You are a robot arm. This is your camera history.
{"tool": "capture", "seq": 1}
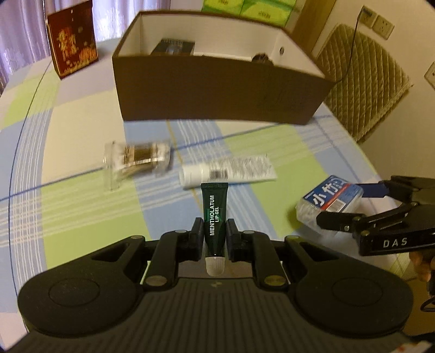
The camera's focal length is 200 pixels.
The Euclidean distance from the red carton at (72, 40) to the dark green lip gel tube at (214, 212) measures 0.418 metres.
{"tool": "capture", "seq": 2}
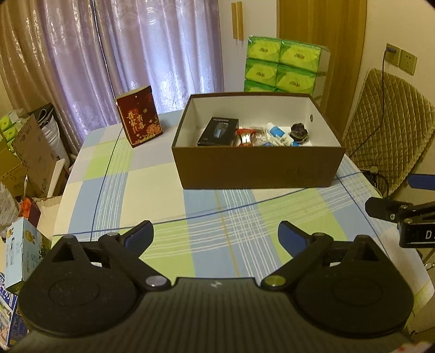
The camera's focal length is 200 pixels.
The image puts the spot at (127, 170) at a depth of 0.476 metres.
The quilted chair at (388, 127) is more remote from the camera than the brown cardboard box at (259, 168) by 0.223 metres.
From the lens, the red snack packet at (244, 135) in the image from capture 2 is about 0.498 metres away.
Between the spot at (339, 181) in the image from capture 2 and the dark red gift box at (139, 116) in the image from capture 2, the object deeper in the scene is the dark red gift box at (139, 116) in the image from capture 2.
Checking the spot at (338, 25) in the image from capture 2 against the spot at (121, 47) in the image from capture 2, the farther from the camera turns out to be the spot at (121, 47) in the image from capture 2.
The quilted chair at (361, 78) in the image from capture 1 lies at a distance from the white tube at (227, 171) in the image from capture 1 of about 0.751 metres.
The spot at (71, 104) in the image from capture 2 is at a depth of 1.122 metres.
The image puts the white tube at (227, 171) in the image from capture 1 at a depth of 0.248 metres.
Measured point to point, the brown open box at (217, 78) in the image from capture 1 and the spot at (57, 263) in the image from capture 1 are 0.300 metres apart.
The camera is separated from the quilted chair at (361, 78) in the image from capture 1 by 0.584 metres.
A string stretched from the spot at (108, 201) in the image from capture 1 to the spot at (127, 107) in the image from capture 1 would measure 0.133 metres.
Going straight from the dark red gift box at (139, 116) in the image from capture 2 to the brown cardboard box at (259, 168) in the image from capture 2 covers 0.332 metres.
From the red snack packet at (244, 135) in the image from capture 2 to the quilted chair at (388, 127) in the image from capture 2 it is 0.651 metres.
